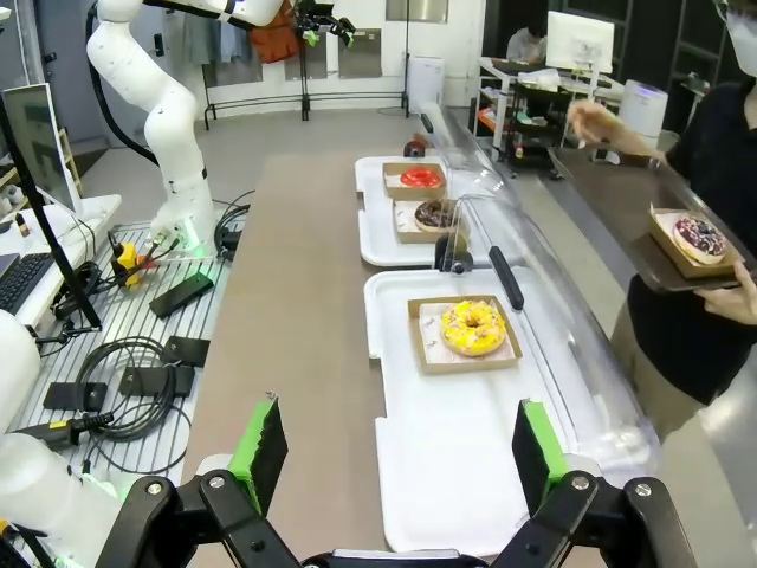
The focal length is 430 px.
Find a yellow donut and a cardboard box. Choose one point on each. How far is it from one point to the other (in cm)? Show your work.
Yellow donut: at (474, 331), depth ≈ 58.7 cm
Cardboard box: at (509, 354), depth ≈ 58.6 cm
Offset across the image ≈ 6.1 cm
Depth offset = 58.7 - 58.6 = 0.1 cm
Distance = √(offset across the image² + depth offset²) = √(6.1² + 0.1²) = 6.1 cm
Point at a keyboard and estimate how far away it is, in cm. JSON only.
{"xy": [21, 272], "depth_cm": 83.1}
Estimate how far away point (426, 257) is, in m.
0.739
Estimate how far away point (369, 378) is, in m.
0.575
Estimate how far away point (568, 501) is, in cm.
8.7
